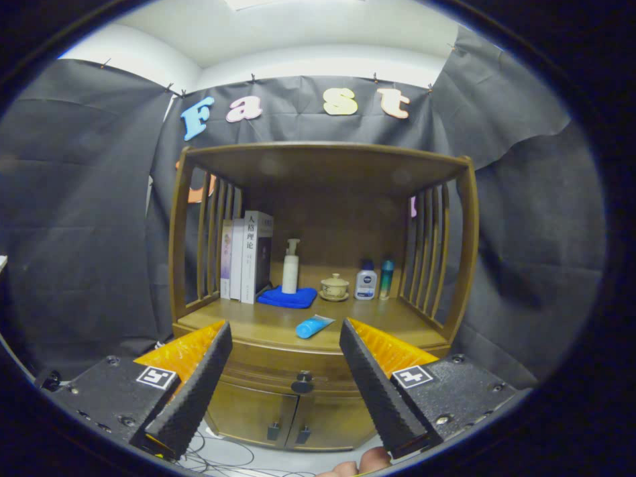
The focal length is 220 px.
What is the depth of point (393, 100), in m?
0.88
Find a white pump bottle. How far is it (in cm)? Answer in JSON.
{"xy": [290, 261], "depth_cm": 63.0}
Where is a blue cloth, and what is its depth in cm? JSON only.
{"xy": [299, 300], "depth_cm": 54.0}
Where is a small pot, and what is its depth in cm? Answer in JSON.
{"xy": [335, 286], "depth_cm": 57.4}
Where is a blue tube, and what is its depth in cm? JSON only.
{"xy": [311, 325], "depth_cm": 36.1}
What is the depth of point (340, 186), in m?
0.56
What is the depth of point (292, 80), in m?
1.00
